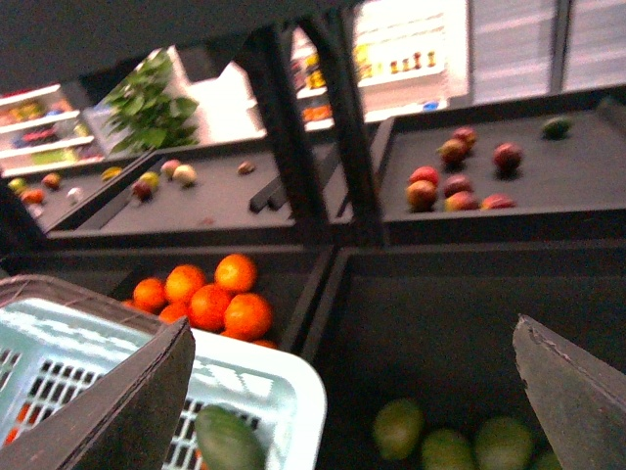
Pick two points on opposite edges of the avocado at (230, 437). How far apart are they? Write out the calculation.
Real size ≈ 5.4 cm
Edge pixels: (197, 437), (256, 437)
Size in the image = 256 - 197 = 59 px
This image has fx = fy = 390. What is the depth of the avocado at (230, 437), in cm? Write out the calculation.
Depth = focal length · real size / size in the image = 390 · 5.4 / 59 = 35.7 cm
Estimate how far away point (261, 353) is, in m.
0.294
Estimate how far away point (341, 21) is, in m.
0.644
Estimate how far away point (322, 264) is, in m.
0.853
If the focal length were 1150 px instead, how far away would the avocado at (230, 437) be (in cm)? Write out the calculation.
Depth = focal length · real size / size in the image = 1150 · 5.4 / 59 = 105.3 cm
